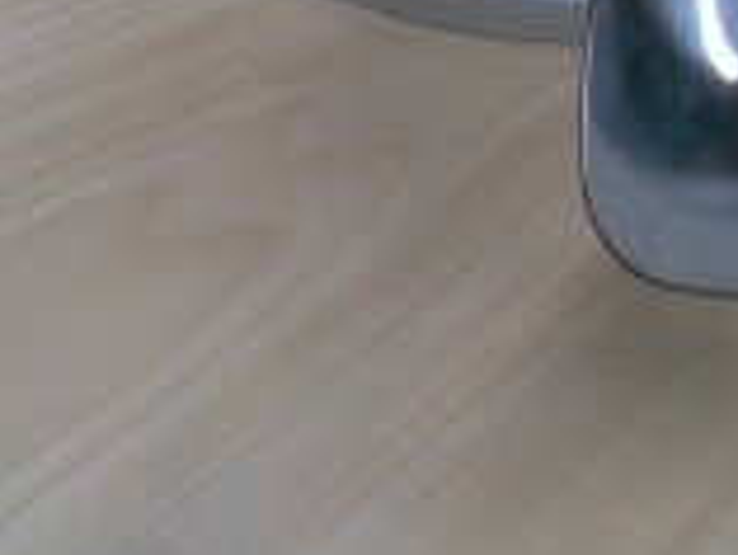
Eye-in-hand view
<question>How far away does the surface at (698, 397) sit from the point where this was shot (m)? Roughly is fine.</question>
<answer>0.19 m</answer>
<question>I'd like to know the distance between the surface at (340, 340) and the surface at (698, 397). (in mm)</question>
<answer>64 mm</answer>
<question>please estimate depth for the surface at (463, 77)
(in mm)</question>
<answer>227 mm</answer>
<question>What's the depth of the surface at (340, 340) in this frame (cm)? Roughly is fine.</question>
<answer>17 cm</answer>
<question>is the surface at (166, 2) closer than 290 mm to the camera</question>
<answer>yes</answer>
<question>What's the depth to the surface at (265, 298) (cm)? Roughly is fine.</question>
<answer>18 cm</answer>
